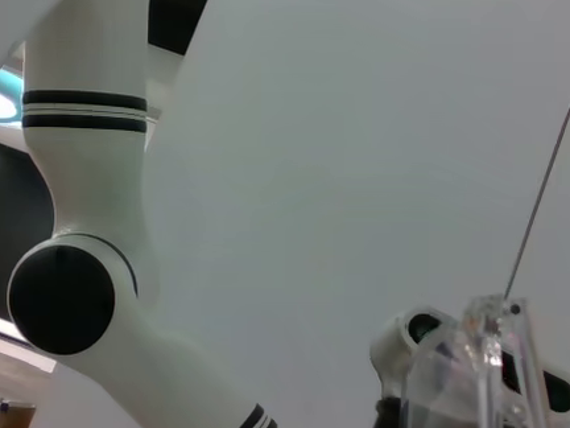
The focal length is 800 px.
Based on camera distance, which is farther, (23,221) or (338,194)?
(23,221)

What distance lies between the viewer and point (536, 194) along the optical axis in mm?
769

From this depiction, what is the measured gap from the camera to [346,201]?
774 millimetres

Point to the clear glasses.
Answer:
(483, 422)

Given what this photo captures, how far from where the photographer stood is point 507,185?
0.77 meters

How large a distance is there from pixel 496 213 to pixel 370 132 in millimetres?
144

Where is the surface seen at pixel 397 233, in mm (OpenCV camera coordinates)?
(108, 18, 763)

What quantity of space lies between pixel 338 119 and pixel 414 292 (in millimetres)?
186

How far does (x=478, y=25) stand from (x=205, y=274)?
365 mm

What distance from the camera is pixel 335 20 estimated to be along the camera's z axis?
0.81 m

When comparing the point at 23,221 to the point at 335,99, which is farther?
the point at 23,221

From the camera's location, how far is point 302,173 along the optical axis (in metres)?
0.78

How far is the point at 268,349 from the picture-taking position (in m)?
0.75

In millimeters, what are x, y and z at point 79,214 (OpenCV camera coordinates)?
(-110, 0, 429)

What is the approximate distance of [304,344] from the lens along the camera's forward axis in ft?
2.45

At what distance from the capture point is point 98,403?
29.77 inches

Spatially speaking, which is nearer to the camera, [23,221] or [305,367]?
[305,367]

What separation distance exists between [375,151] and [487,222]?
126 mm
